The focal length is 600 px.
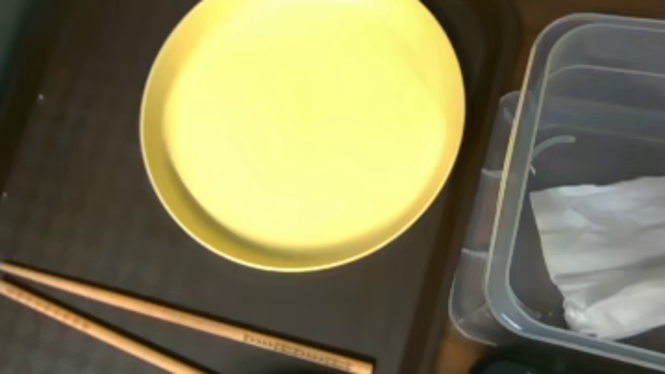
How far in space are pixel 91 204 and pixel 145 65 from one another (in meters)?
0.097

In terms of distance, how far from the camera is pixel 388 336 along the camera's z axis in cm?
33.0

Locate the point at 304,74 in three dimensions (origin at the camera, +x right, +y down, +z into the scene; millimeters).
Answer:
(-18, -67, 371)

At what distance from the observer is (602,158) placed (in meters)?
0.342

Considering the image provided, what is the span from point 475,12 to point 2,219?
0.321 metres

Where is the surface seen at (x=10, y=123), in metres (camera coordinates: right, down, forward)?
(-0.213, -0.043, 0.379)

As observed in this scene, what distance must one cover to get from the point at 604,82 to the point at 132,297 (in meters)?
0.275

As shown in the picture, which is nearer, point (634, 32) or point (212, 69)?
point (634, 32)

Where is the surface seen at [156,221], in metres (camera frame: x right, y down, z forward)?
(-0.108, 0.021, 0.358)

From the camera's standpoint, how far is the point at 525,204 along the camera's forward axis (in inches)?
13.28

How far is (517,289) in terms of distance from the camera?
325mm

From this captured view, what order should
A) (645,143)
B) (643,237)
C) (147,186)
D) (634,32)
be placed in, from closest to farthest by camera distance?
(634,32), (643,237), (645,143), (147,186)

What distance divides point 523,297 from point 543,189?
0.196 ft

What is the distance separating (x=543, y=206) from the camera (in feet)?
1.090

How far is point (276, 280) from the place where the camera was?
34.2 centimetres

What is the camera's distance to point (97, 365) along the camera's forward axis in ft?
1.115

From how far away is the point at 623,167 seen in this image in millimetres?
340

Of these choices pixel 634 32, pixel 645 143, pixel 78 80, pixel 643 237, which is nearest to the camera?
pixel 634 32

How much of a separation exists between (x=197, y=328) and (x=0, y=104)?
0.657ft

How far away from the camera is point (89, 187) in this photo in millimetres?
368

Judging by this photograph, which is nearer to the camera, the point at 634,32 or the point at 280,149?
the point at 634,32

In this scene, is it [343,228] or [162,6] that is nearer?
[343,228]

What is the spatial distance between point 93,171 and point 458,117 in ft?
0.733
